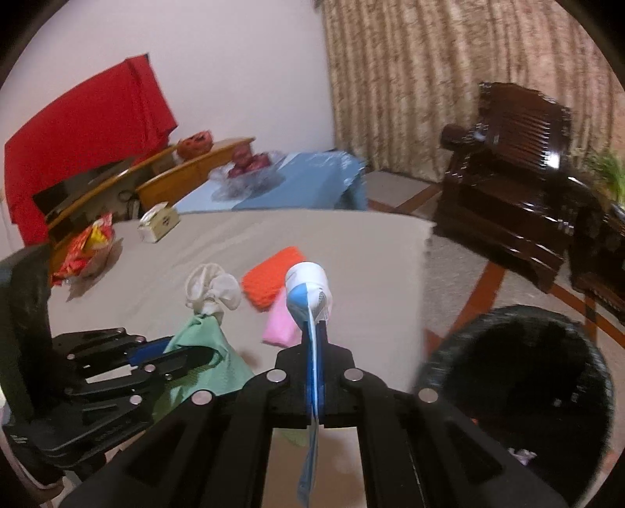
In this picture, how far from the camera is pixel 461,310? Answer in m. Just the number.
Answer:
0.845
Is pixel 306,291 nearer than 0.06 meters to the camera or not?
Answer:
no
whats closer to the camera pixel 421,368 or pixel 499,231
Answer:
pixel 421,368
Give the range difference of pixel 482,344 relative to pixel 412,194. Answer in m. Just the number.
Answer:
-1.468
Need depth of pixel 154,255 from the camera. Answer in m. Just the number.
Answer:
0.531
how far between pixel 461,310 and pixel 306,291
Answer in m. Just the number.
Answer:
0.963
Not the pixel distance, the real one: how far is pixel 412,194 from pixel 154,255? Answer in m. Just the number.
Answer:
1.755
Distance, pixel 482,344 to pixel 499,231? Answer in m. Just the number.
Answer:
1.015
